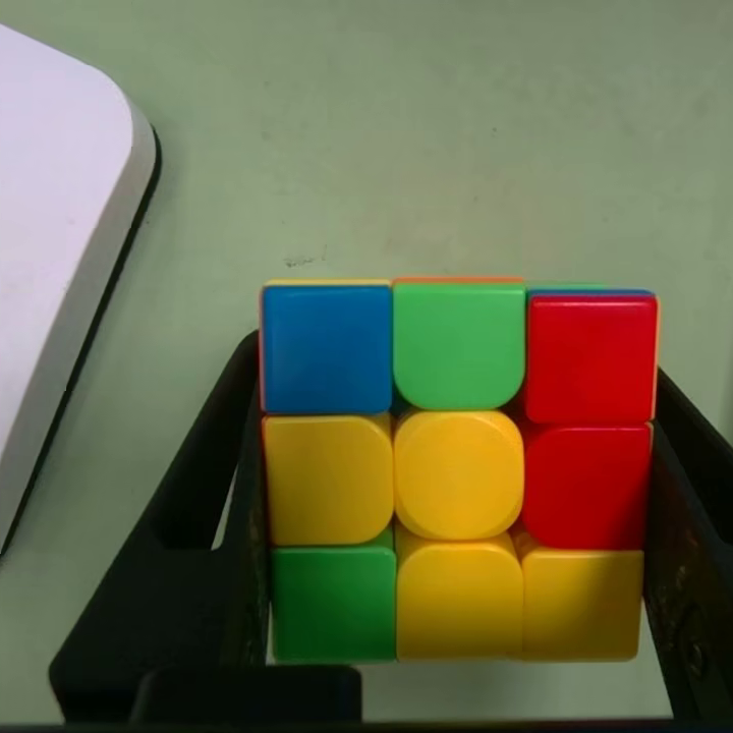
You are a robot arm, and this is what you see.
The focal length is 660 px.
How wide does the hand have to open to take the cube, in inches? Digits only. 0.8
